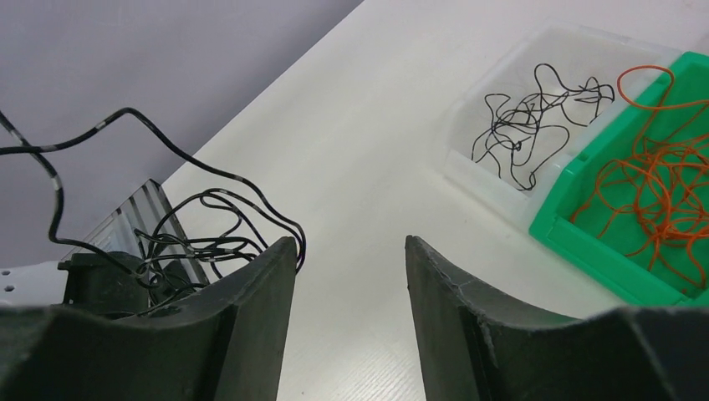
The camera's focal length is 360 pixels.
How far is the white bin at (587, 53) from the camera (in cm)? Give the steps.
Actual size ≈ 18.6 cm
Edges: (469, 191), (607, 32)
Size in pixels = sqrt((607 - 469)^2 + (191 - 32)^2) = 211 px
Depth = focal length * actual size / size in pixels = 360 * 18.6 / 211 = 31.7 cm
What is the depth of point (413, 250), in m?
0.130
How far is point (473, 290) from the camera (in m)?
0.088
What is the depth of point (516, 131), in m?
0.379
